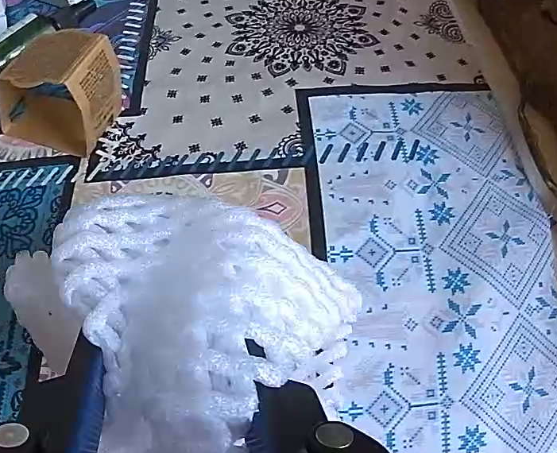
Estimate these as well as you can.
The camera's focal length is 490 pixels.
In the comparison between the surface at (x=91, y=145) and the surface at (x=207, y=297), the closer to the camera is the surface at (x=207, y=297).
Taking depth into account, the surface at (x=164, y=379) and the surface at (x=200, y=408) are 1.2 centimetres apart.
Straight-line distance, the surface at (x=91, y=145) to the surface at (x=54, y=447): 22.3 centimetres.
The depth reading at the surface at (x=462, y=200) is 24.4 centimetres.
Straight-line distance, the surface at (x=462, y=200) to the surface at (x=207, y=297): 17.0 centimetres.
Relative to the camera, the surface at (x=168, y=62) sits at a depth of 30.9 centimetres.
